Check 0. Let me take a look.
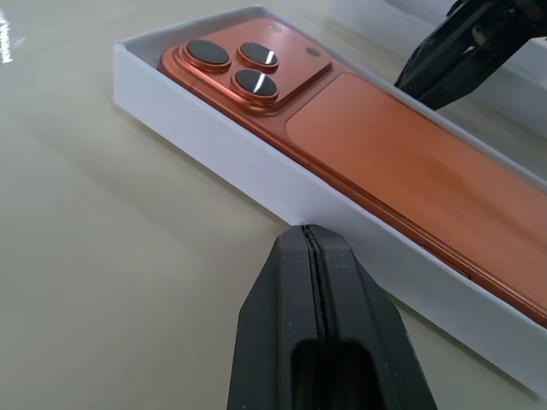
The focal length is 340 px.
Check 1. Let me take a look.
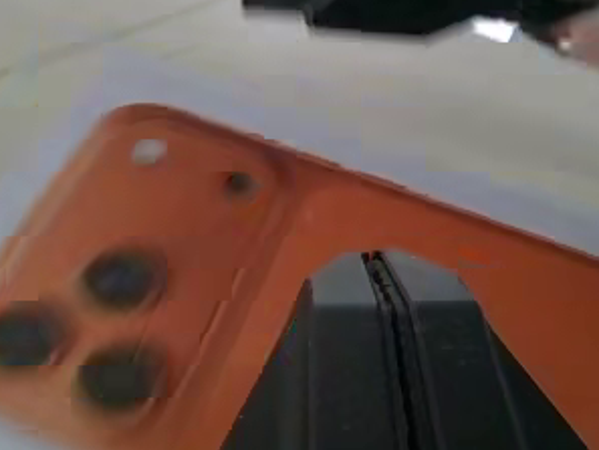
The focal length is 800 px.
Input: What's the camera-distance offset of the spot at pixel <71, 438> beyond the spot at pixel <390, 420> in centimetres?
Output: 8.7 centimetres
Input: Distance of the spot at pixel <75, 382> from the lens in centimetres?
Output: 15.7 centimetres
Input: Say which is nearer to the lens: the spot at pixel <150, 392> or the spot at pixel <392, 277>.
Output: the spot at pixel <392, 277>
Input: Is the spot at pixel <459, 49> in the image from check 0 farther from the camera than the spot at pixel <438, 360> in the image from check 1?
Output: yes
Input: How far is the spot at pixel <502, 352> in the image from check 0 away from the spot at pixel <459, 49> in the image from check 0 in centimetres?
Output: 13.1 centimetres
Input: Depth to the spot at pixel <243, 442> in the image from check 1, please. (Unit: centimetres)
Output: 6.8 centimetres
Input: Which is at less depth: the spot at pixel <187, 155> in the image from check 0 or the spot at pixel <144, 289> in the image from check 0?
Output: the spot at pixel <144, 289> in the image from check 0
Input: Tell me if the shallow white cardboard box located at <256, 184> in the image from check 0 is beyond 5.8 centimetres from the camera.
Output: yes
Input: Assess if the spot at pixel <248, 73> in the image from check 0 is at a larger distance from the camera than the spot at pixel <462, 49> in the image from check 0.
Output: no
